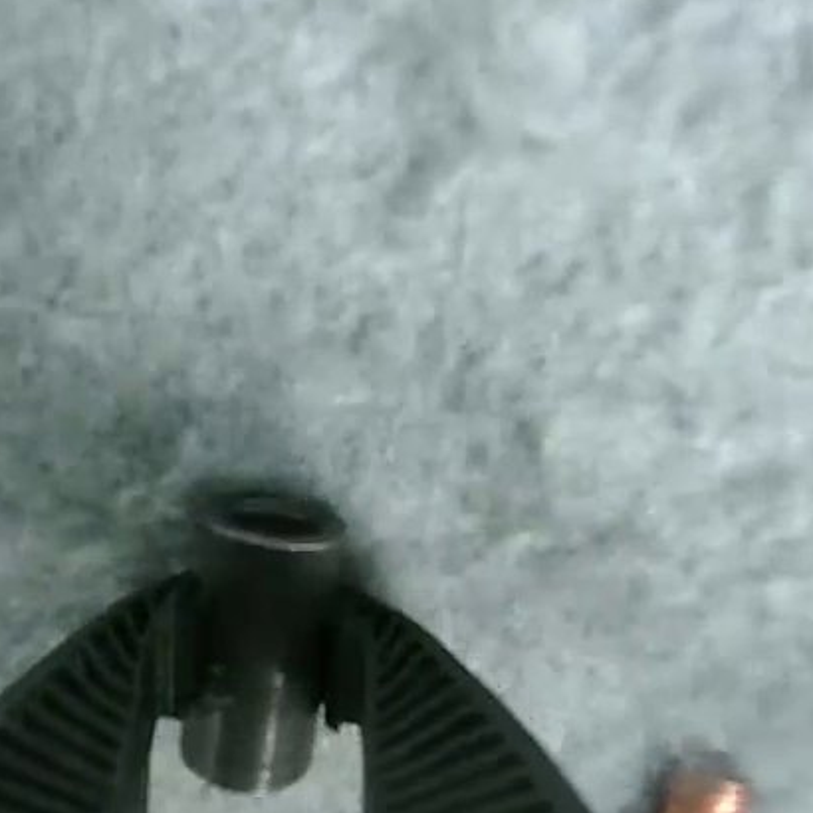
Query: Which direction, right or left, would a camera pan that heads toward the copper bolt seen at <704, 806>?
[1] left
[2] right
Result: [2] right
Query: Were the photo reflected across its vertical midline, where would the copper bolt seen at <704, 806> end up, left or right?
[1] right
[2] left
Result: [2] left
